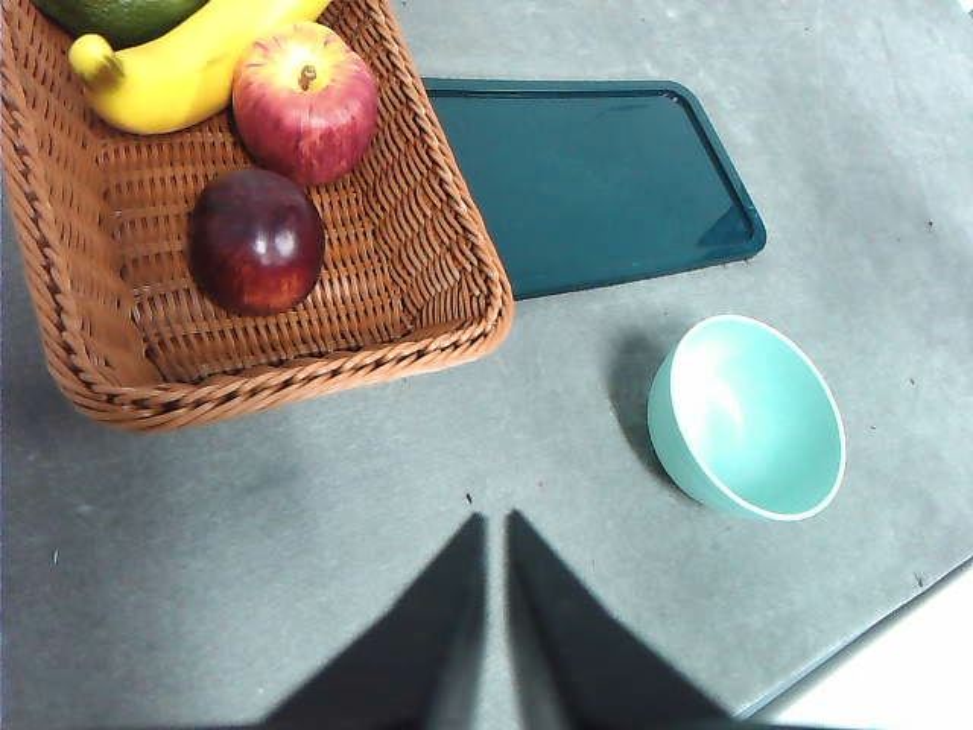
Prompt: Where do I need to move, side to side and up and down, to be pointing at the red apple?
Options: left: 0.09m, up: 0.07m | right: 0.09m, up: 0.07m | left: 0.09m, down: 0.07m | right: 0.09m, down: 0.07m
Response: left: 0.09m, up: 0.07m

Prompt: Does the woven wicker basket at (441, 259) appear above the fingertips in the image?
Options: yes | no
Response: yes

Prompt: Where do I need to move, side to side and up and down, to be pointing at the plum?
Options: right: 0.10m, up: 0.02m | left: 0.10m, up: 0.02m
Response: left: 0.10m, up: 0.02m

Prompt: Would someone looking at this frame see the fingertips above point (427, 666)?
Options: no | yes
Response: yes

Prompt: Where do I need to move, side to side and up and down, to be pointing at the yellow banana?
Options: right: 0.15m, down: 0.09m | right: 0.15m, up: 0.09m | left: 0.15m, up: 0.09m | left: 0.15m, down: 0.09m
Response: left: 0.15m, up: 0.09m

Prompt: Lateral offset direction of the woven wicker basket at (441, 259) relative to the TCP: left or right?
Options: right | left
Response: left

